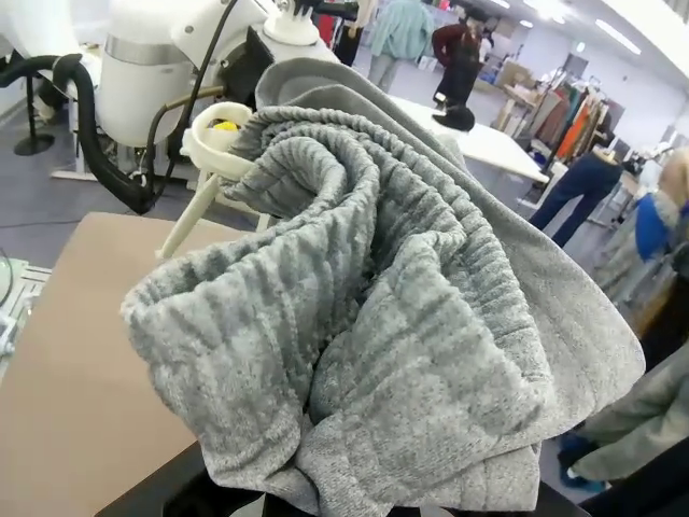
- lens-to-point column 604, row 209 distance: 4.2 meters
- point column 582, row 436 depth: 1.7 meters
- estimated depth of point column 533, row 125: 4.4 meters
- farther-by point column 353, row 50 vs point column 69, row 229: 2.5 meters
